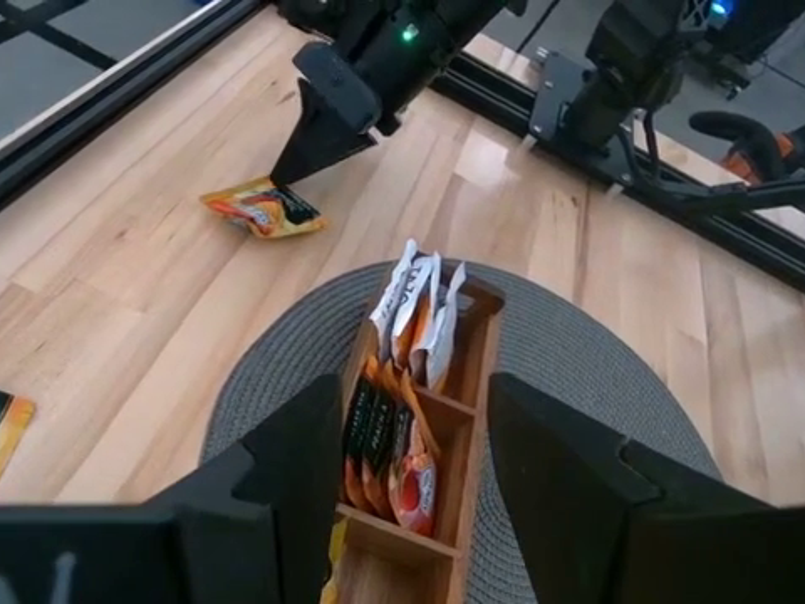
**Question:** If the robot shifts sideways to the camera's right, does it go away from or toward the yellow tea sachet near 260,207? Answer in JSON.
**Answer:** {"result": "away from"}

**Question:** From the camera's perspective, if the gripper moves sideways to knock the yellow tea sachet near 260,207 aside, is the gripper side farthest from the yellow tea sachet near 260,207 its right or left? Answer in JSON.
**Answer:** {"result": "right"}

